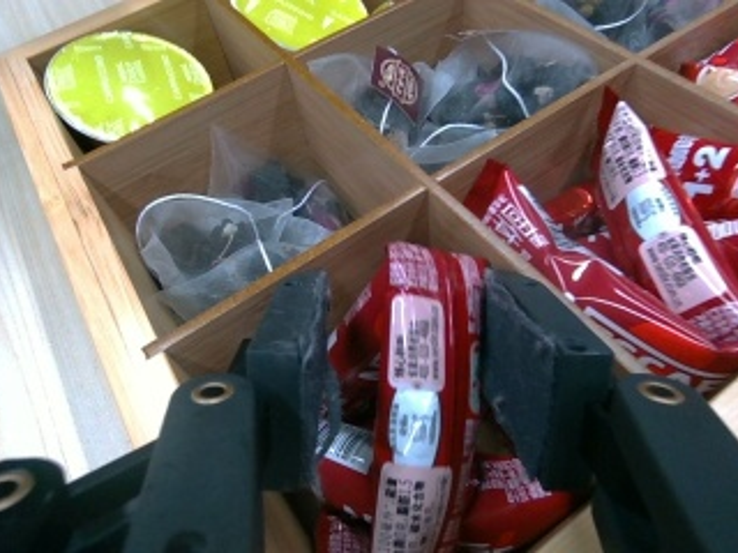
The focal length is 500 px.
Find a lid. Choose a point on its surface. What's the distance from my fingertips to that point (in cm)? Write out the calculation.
Where the fingertips would meet: pixel (400, 305), depth: about 11.2 cm
Lid: pixel (123, 77), depth: about 17.1 cm
Forward = object depth - fingertip depth = 17.1 - 11.2 = 5.9 cm
Right of the fingertips: about -9.0 cm
Down from the fingertips: about -7.5 cm
Total distance = sqrt(forward^2 + right^2 + down^2) = sqrt(5.9^2 + (-9.0)^2 + (-7.5)^2) = 13.1 cm
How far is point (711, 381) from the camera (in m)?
0.088
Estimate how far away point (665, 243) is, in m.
0.101
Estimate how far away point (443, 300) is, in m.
0.083
